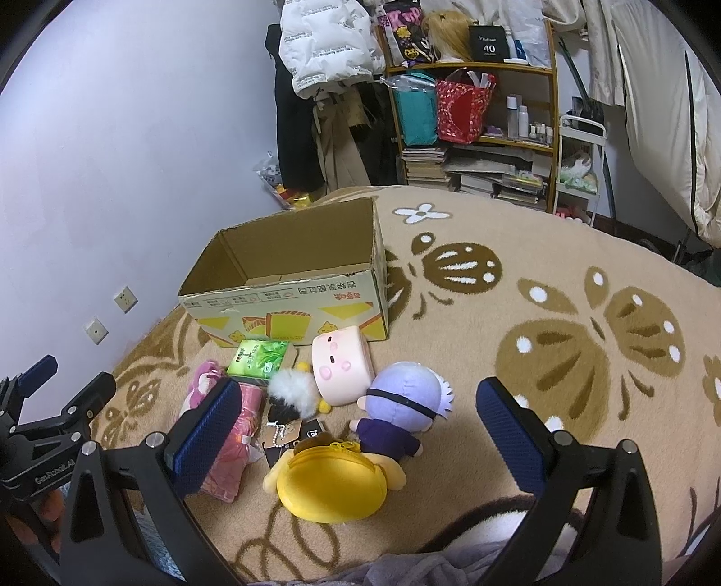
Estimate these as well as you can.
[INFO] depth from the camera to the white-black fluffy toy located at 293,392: 24.9 cm.
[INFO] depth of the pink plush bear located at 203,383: 25.6 cm.
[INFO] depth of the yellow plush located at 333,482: 17.4 cm.
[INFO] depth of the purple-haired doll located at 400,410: 21.7 cm.
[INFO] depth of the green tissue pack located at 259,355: 30.2 cm.
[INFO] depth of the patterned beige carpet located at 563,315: 28.0 cm.
